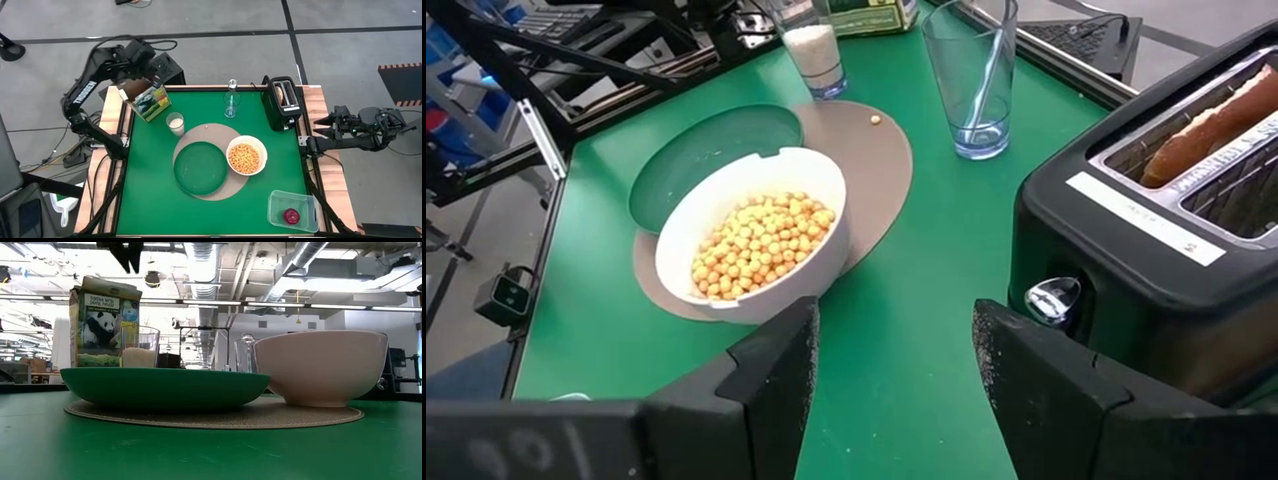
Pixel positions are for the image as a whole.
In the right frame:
[request] Is the toast seen at (1211, 121) right of the gripper or left of it?
[reply] right
[request] What distance along the pointing axis separates the jaws from the toast seen at (1211, 121)?
[reply] 14.0 cm
